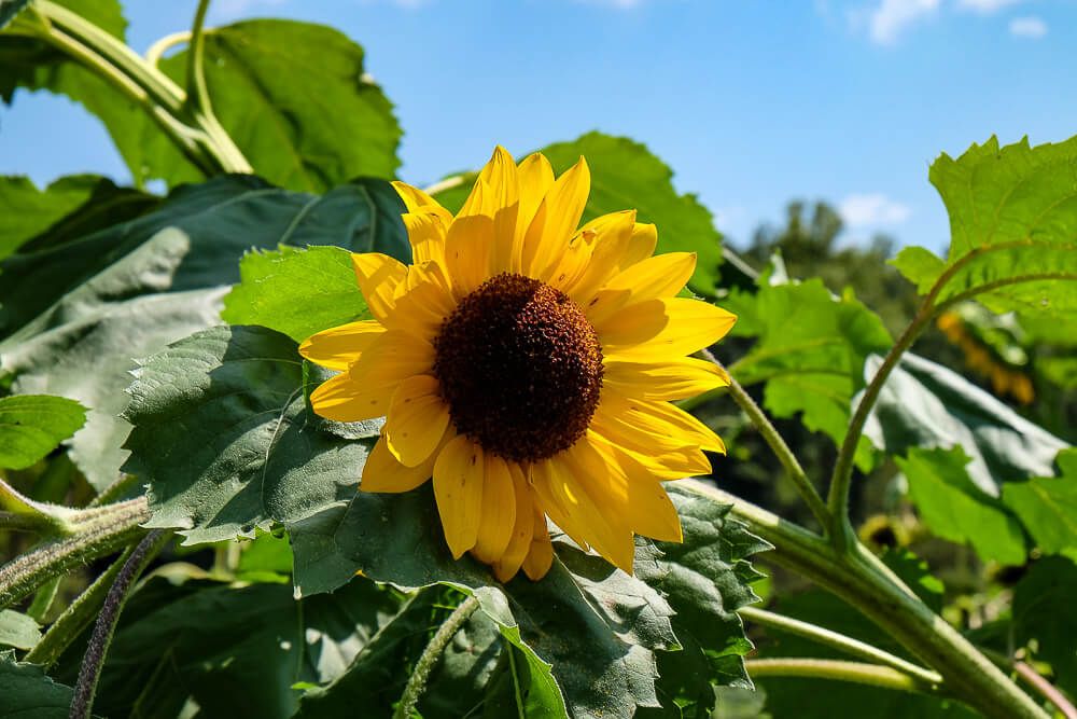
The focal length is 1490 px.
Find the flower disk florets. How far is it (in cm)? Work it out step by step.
Pixel: (518, 368)
Endpoints: (492, 277), (544, 458)
Size in the image = sqrt((544 - 492)^2 + (458 - 277)^2) = 188 px
Actual size ≈ 6.2 cm
Depth = focal length * actual size / size in the image = 1490 * 6.2 / 188 = 49.1 cm
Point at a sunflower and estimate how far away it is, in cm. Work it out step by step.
Pixel: (529, 370)
Endpoints: (400, 182), (632, 557)
Size in the image = sqrt((632 - 400)^2 + (557 - 182)^2) = 441 px
Actual size ≈ 14.4 cm
Depth = focal length * actual size / size in the image = 1490 * 14.4 / 441 = 48.7 cm
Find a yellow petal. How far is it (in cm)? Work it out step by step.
Pixel: (662, 329)
Endpoints: (599, 339), (736, 318)
Size in the image = sqrt((736 - 599)^2 + (339 - 318)^2) = 139 px
Actual size ≈ 4.6 cm
Depth = focal length * actual size / size in the image = 1490 * 4.6 / 139 = 49.3 cm
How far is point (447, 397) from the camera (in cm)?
48.5
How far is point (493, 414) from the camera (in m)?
0.49
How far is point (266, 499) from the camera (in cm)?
45.2
